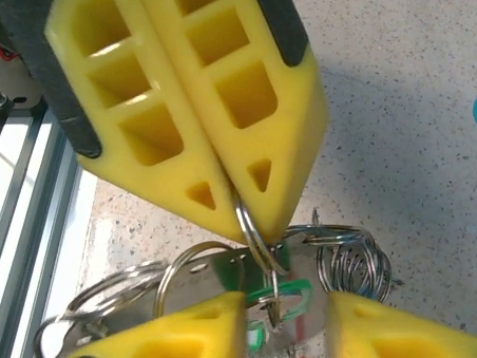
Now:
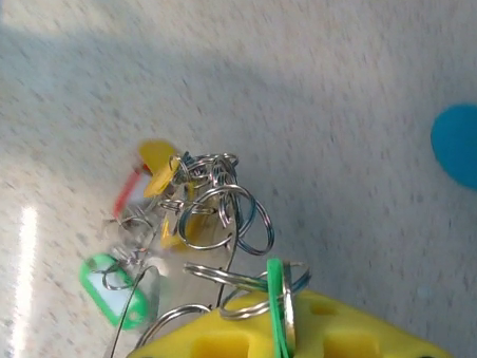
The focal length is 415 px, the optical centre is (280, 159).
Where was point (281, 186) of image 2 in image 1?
[344, 143]
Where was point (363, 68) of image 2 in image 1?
[411, 59]
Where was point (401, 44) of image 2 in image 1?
[443, 43]
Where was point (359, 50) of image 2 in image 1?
[407, 46]
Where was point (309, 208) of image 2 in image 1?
[368, 160]
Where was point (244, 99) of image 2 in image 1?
hidden
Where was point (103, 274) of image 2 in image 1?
hidden
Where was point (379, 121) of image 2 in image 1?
[426, 98]
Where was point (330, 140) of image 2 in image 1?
[385, 111]
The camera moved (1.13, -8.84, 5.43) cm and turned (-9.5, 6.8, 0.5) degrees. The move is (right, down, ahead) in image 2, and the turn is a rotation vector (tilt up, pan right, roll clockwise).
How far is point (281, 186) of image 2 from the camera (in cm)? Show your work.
In image 1: (344, 143)
Lens distortion: small
Without the rotation = (344, 143) rotated by (9.5, -6.8, -0.5) degrees = (294, 73)
Shift in y = 73 - 186 = -113 px
Pixels from centre = 73 - 159 = -86 px
Depth = (focal length * move down - pixels from centre * move ahead) / shift = (415 * (-8.84) - (-86) * 5.43) / (-113) = (-3668.6 - (-466.98)) / (-113) = -3201.62 / (-113) = 28.3 cm
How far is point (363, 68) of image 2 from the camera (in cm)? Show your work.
In image 1: (411, 59)
Lens distortion: small
Without the rotation = (411, 59) rotated by (9.5, -6.8, -0.5) degrees = (363, -14)
Shift in y = -14 - 68 = -82 px
Pixels from centre = -14 - 159 = -173 px
Depth = (focal length * move down - pixels from centre * move ahead) / shift = (415 * (-8.84) - (-173) * 5.43) / (-82) = (-3668.6 - (-939.39)) / (-82) = -2729.21 / (-82) = 33.3 cm
